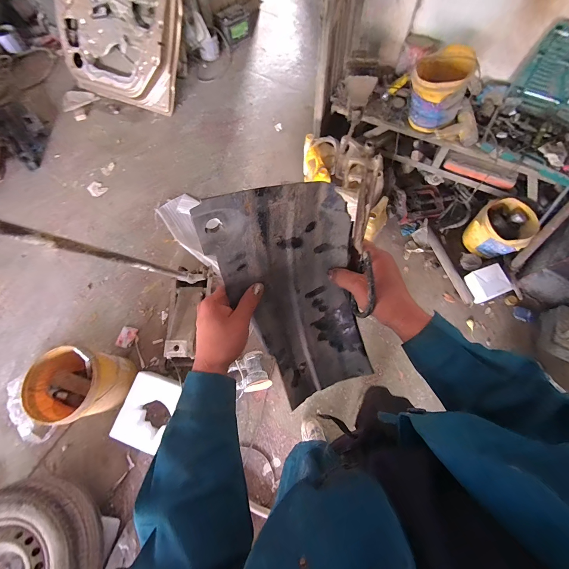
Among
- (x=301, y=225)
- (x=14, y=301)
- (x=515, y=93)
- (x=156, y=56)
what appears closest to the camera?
(x=301, y=225)

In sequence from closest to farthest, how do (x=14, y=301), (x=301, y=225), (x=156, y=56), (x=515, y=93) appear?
(x=301, y=225), (x=515, y=93), (x=14, y=301), (x=156, y=56)

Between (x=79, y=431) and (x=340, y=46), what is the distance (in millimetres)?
2636

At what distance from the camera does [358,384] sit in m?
1.405

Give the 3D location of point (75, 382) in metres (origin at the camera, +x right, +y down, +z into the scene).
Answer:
(-0.989, 0.461, 1.298)

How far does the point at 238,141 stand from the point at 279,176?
433 millimetres

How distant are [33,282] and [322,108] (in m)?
2.047

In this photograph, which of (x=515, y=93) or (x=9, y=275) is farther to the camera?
(x=9, y=275)

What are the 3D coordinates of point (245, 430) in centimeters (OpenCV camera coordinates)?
(-19.4, 72.7, 136.7)

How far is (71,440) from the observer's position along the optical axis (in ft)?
4.538

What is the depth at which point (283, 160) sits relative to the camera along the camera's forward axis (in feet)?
6.463

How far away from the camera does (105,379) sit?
4.000 ft

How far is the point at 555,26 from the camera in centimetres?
117.7

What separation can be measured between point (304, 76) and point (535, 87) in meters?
1.506

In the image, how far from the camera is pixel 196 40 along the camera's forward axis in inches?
83.57

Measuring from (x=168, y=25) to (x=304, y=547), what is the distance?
2607mm

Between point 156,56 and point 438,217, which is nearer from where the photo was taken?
point 438,217

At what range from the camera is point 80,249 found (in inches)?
29.69

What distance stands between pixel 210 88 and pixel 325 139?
4.016ft

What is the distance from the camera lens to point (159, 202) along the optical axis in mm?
1851

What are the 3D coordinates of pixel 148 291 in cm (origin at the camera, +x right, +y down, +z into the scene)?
(-82.0, 3.9, 165.9)

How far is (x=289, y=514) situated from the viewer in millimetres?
274

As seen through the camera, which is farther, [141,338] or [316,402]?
[141,338]
